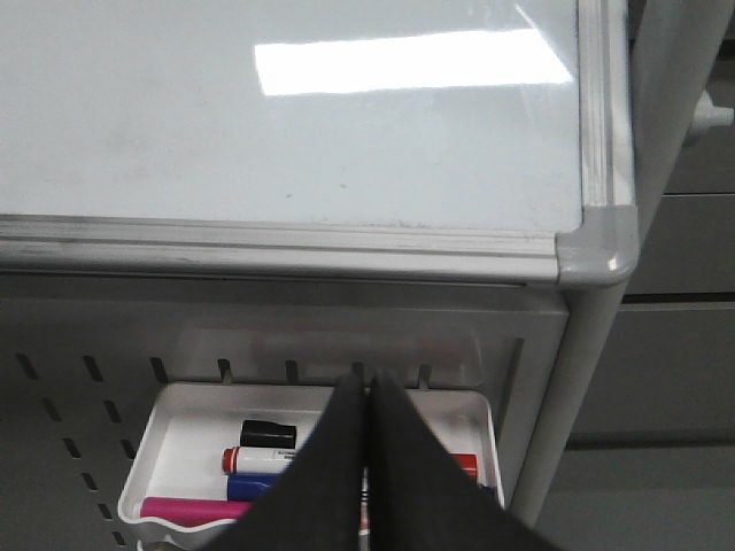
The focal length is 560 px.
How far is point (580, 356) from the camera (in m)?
0.309
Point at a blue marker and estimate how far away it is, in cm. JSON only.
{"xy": [247, 484], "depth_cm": 31.6}
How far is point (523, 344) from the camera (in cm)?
31.2
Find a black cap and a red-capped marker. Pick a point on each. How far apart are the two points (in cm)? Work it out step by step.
Black cap: pixel (268, 434), depth ≈ 33.8 cm
Red-capped marker: pixel (258, 462), depth ≈ 32.5 cm
Difference in the image plane ≈ 1.2 cm
Depth difference = 33.8 - 32.5 = 1.3 cm
Distance = √(difference in the image plane² + depth difference²) = √(1.2² + 1.3²) = 1.8 cm
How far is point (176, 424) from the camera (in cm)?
35.2
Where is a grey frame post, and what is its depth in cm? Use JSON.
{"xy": [573, 378], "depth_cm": 32.1}
